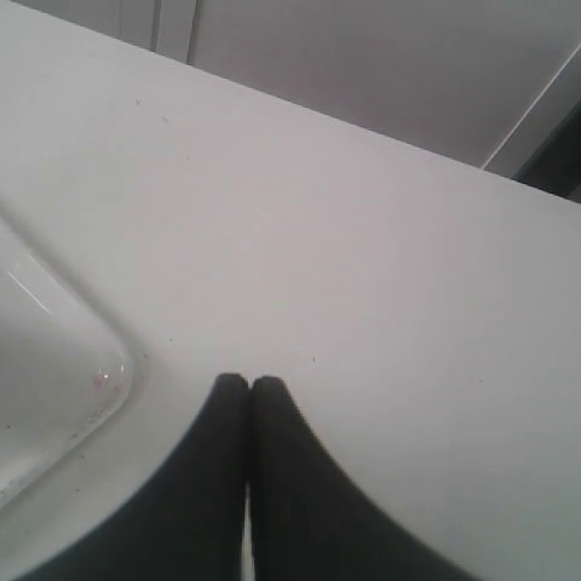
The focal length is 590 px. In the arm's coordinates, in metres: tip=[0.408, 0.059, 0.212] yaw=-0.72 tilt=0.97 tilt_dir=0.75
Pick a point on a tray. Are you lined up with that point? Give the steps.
Tray: at (3, 369)
Spot straight below the gripper: (172, 576)
Offset right in the picture: about -0.101 m
Offset up in the picture: about 0.097 m
Picture right, in the arm's axes = (cos(yaw), sin(yaw)) = (cos(-0.72), sin(-0.72)) = (0.752, -0.659)
Picture up, in the arm's axes = (-sin(yaw), cos(yaw)) = (0.659, 0.752)
Move = offset right * picture right + offset up * picture up = -0.101 * (0.752, -0.659) + 0.097 * (0.659, 0.752) = (-0.012, 0.140) m
Target = tip + move = (0.408, 0.059) + (-0.012, 0.140) = (0.396, 0.199) m
Length of the move = sqrt((-0.012)^2 + 0.140^2) = 0.141 m
Lined up (within 0.02 m)? 0.141 >= 0.02, so no
